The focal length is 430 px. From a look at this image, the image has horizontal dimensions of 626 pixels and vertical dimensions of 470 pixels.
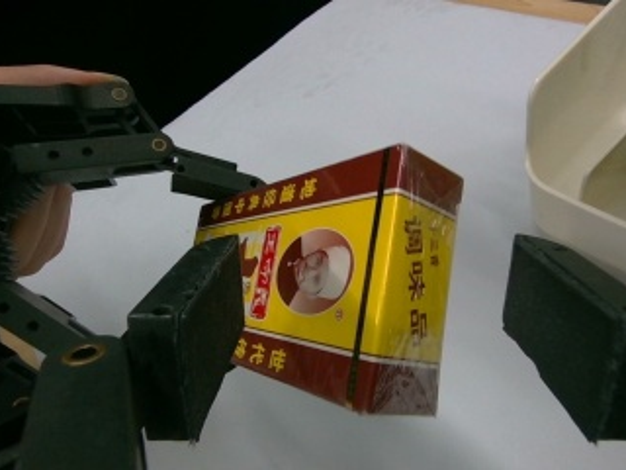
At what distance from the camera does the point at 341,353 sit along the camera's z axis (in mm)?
95

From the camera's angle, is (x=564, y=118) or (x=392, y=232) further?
(x=564, y=118)

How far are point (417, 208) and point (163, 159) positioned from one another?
9.9 cm

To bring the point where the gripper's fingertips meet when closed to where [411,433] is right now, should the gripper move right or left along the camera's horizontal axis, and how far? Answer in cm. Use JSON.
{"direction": "right", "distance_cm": 3.4}

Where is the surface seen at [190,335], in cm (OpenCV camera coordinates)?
(-2.0, 1.6, 7.0)

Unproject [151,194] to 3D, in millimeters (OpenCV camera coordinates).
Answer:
(-149, -37, 402)

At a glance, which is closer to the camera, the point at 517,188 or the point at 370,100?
the point at 517,188

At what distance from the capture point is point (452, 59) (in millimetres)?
375

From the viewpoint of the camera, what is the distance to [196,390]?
73 mm

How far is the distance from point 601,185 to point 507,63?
18.6 cm

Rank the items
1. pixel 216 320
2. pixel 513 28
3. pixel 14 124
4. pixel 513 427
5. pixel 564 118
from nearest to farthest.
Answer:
pixel 216 320 → pixel 14 124 → pixel 513 427 → pixel 564 118 → pixel 513 28

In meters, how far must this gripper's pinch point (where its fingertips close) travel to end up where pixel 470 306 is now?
0.149

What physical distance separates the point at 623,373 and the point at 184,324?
7.0 centimetres

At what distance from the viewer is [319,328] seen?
10.3 centimetres

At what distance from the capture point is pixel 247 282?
0.442 feet

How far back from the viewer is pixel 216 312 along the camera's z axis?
8.1 centimetres

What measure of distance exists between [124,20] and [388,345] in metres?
1.106

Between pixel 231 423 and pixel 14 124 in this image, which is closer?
pixel 14 124

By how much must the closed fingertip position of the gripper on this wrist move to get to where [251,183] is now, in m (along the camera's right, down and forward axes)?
(-0.039, -0.028, 0.054)

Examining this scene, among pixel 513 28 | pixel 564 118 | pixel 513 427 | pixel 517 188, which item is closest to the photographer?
pixel 513 427

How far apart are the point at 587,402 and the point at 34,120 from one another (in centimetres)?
17.4

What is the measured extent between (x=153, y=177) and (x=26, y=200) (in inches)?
10.85

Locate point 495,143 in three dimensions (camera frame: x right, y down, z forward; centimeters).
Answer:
(13.4, -6.6, 30.1)

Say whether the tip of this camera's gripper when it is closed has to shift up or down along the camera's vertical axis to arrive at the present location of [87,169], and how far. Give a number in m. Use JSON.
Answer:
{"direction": "up", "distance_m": 0.031}

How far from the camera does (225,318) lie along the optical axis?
0.086 metres

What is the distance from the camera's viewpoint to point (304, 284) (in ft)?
0.365

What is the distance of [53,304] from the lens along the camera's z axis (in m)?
0.148
